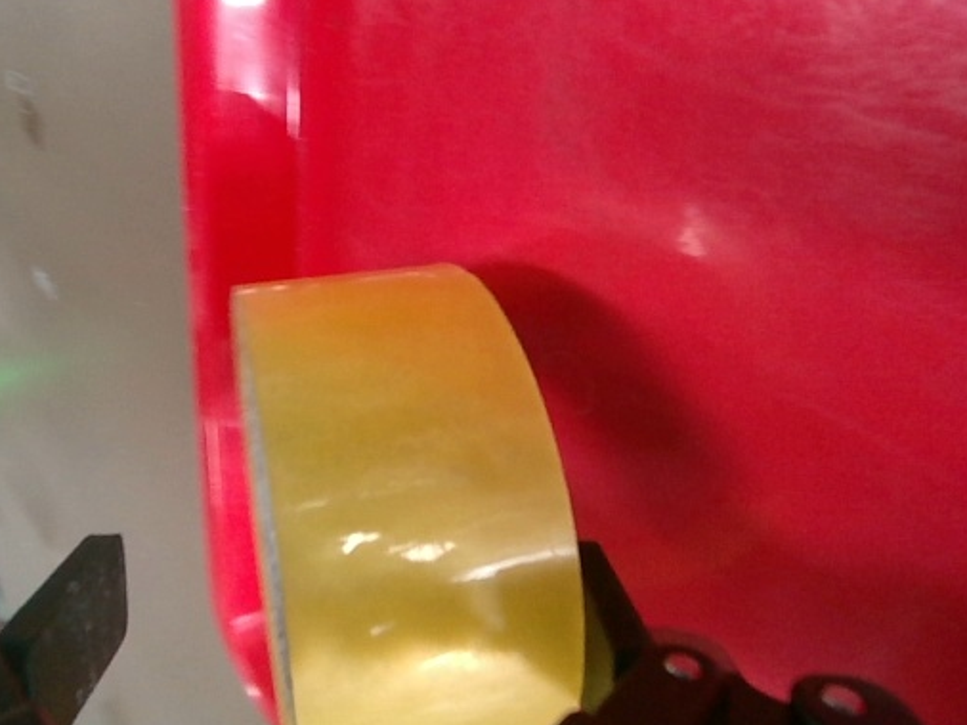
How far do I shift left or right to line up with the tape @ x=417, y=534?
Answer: right by 1.4 centimeters
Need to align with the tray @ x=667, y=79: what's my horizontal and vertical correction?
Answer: right by 6.3 centimeters / up by 10.2 centimeters
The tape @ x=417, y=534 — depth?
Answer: 11.9 centimeters
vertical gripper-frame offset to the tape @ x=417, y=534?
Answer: up by 2.5 centimeters
